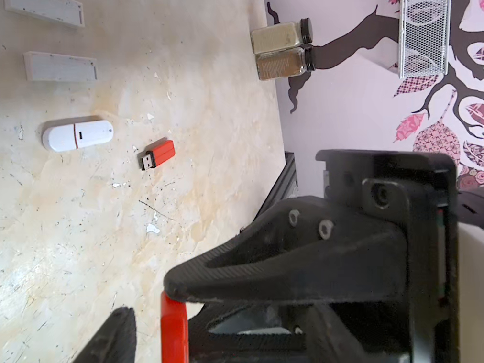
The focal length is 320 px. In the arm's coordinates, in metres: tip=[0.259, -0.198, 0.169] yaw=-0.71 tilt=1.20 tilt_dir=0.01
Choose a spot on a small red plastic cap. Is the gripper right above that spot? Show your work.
Small red plastic cap: pixel (174, 339)
Spot straight below the gripper: (180, 318)
Error right in the picture ≈ -0.002 m
Error up in the picture ≈ -0.006 m
Picture right, in the arm's axes = (cos(yaw), sin(yaw)) = (cos(-0.71), sin(-0.71)) = (0.758, -0.652)
Picture up, in the arm's axes = (-sin(yaw), cos(yaw)) = (0.652, 0.758)
Move = error right × picture right + error up × picture up = -0.002 × (0.758, -0.652) + (-0.006) × (0.652, 0.758) = (-0.005, -0.003) m
Target = tip + move = (0.259, -0.198) + (-0.005, -0.003) = (0.254, -0.201) m
Distance to move = √((-0.005)² + (-0.003)²) = 0.006 m
Lined up (within 0.02 m)? 0.006 < 0.02, so yes
